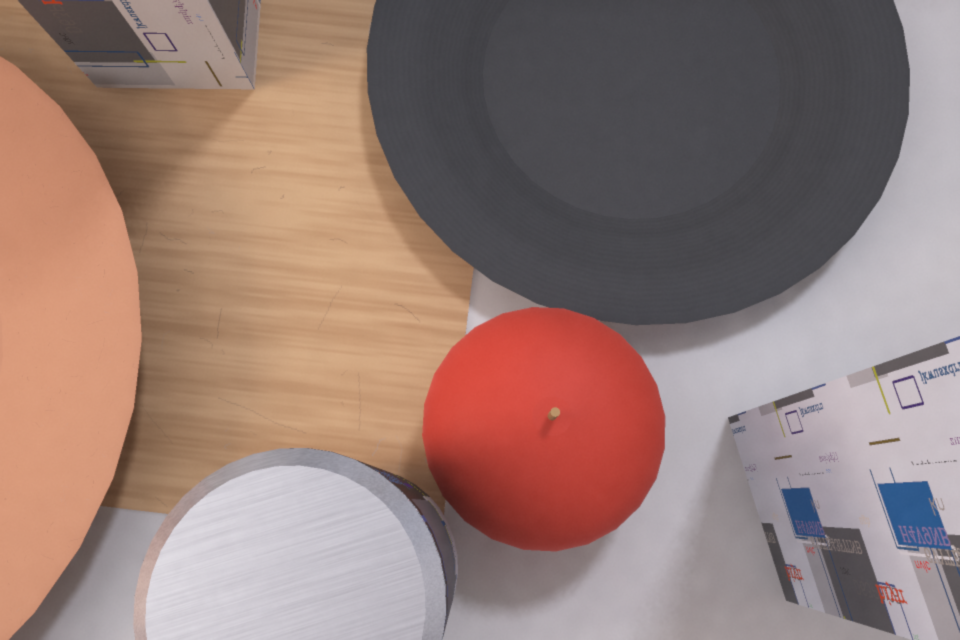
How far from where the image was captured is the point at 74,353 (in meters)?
0.301

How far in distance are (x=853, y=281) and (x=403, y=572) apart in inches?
8.61

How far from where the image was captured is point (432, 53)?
327mm

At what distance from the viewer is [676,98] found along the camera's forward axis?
0.332 metres

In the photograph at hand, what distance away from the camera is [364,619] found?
0.180 meters

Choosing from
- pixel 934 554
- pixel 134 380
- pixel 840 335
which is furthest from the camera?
pixel 840 335

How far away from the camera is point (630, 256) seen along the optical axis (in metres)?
0.312

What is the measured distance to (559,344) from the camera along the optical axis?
0.820 feet

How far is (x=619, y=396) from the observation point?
0.808ft

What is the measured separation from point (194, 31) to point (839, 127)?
23.2 cm

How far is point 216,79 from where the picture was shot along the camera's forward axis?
0.328 meters

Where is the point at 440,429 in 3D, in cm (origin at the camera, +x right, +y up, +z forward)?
(-1.2, -3.2, 25.4)

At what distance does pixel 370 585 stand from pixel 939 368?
12.2 centimetres

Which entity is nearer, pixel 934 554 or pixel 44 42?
pixel 934 554

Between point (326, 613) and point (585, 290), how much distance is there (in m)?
0.159

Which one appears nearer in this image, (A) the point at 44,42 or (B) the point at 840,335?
(B) the point at 840,335

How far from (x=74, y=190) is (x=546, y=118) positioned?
173 millimetres

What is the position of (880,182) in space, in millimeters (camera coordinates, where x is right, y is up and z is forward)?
(143, 49, 310)

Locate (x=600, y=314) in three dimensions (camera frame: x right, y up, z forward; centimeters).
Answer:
(4.2, 0.2, 30.0)

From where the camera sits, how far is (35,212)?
1.026 feet

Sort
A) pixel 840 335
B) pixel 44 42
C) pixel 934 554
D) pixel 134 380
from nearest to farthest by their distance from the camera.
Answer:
pixel 934 554, pixel 134 380, pixel 840 335, pixel 44 42

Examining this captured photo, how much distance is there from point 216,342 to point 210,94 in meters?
0.098

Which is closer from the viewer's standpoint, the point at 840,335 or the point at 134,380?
the point at 134,380
